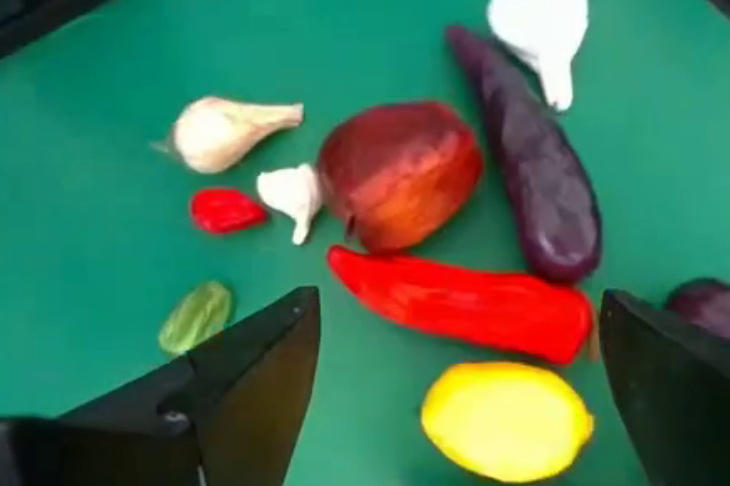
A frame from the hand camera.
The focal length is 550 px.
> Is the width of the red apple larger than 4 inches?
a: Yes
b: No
b
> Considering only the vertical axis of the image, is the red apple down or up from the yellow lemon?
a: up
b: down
a
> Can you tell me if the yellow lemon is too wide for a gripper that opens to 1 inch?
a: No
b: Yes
b
